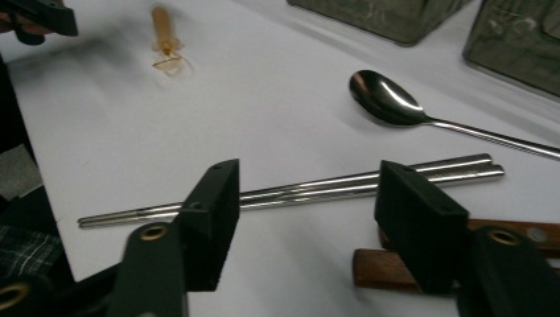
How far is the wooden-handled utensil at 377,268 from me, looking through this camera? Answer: 11.9 cm
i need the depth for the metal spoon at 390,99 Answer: 17.2 cm
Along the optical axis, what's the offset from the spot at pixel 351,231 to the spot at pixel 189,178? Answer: 4.3 cm
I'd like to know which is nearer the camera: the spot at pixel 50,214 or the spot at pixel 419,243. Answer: The spot at pixel 419,243
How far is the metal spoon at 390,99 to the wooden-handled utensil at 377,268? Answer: 10.0 cm
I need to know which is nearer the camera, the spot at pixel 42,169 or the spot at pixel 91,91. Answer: The spot at pixel 42,169
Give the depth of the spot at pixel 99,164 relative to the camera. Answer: 21.0 cm
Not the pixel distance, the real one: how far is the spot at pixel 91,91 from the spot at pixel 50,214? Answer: 13.1 cm
